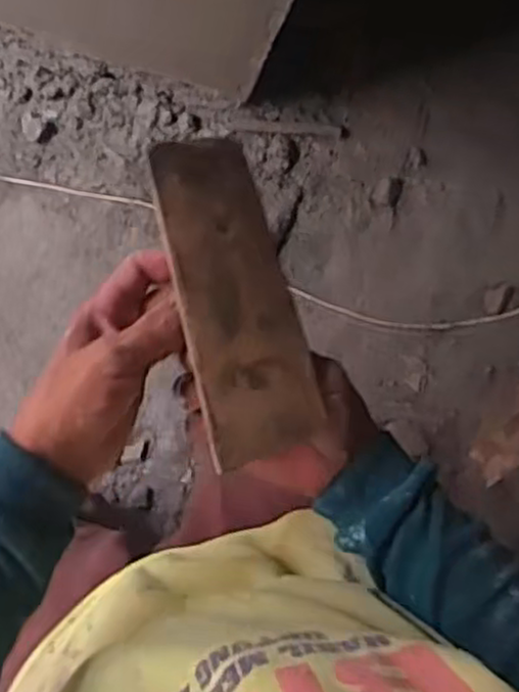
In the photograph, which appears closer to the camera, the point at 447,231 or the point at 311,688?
the point at 311,688

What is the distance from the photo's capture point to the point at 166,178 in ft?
1.336

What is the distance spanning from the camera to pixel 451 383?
148.6 centimetres

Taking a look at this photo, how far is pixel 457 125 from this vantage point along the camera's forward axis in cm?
157.5

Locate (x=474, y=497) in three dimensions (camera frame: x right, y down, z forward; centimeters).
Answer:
(41.3, 28.7, 149.1)

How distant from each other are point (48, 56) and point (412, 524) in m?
1.196

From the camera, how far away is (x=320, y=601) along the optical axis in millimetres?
465

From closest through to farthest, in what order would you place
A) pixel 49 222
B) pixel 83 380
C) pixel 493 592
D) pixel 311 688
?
pixel 311 688
pixel 83 380
pixel 493 592
pixel 49 222

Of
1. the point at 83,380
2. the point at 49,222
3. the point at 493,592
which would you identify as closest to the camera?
the point at 83,380

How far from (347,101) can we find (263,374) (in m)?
1.176

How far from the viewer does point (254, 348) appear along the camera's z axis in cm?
42.4

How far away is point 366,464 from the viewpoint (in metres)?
0.475

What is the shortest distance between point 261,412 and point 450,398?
1.131m

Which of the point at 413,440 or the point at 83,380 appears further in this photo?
the point at 413,440

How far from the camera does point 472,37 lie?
153.7 centimetres

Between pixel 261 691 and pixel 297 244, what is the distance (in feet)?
3.946

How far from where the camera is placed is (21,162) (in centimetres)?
140.5

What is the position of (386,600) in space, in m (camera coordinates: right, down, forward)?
(0.074, 0.148, 0.457)

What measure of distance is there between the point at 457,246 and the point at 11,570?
1.253 meters

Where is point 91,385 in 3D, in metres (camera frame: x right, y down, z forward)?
(-0.089, 0.020, 0.398)

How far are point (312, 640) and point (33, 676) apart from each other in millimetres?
310

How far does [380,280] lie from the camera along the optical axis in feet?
4.867
